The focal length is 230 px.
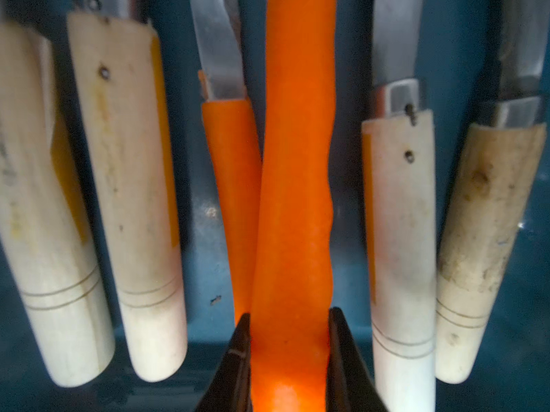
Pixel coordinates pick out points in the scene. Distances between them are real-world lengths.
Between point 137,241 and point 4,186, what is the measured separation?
1.55 inches

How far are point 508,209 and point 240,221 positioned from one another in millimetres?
93

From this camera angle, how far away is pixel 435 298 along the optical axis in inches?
3.26

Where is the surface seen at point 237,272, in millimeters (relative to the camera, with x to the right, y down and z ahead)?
(-14, 23, 88)

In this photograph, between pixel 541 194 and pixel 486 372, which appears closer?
pixel 541 194

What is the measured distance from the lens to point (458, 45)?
0.076m

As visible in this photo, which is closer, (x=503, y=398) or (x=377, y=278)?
(x=377, y=278)

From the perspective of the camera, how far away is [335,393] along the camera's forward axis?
74 mm

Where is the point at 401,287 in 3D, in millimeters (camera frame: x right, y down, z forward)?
(43, 26, 79)

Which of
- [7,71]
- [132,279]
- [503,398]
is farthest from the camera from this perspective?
[503,398]

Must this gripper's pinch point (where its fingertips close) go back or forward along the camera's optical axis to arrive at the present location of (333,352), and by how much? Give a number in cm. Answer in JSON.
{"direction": "back", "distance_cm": 1.9}

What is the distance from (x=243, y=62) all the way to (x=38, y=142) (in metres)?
0.066

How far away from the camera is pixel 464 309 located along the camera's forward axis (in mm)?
96

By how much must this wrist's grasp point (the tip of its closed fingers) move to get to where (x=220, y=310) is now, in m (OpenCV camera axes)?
(-0.028, 0.000, 0.020)

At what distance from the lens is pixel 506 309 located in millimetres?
108

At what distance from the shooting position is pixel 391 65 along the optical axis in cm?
6.8

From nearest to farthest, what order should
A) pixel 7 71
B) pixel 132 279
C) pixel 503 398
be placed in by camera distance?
pixel 7 71
pixel 132 279
pixel 503 398

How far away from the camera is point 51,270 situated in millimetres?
81

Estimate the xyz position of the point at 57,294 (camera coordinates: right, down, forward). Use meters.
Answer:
(-0.078, 0.030, 0.084)

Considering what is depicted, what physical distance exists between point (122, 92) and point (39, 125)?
2.9 cm

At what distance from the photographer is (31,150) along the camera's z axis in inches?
2.72

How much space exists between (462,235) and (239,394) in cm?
9.3

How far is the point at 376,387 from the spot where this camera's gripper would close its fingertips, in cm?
5.3

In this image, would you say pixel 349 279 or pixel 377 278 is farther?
pixel 349 279

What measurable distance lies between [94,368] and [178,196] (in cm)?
7.9

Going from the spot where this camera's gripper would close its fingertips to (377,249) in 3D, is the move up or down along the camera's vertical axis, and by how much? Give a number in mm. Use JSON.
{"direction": "up", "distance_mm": 34}

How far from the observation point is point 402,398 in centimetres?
9.5
